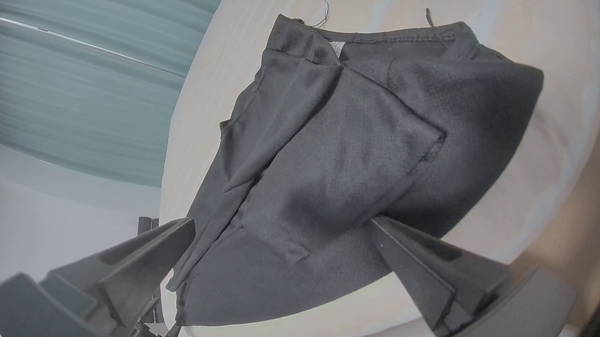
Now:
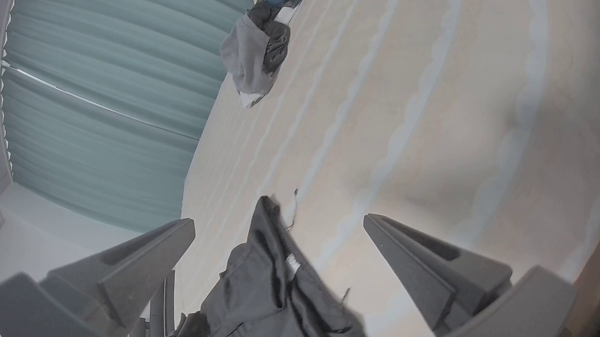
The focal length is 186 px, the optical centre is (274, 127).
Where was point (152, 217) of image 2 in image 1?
[142, 165]
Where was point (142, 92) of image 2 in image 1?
[131, 27]
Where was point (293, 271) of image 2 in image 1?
[337, 50]
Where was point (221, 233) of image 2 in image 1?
[219, 114]
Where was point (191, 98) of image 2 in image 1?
[183, 33]
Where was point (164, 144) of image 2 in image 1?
[153, 84]
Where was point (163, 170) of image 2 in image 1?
[152, 112]
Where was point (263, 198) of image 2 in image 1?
[284, 15]
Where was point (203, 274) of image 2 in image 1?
[194, 179]
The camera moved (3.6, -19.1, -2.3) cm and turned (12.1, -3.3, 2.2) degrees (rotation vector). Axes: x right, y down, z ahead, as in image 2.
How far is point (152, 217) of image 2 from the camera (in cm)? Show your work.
In image 1: (142, 165)
Lens distortion: too large to triangulate
Estimated depth ≈ 189.7 cm
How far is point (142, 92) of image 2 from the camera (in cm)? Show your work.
In image 1: (131, 27)
Lens distortion: too large to triangulate
Estimated depth ≈ 137.1 cm
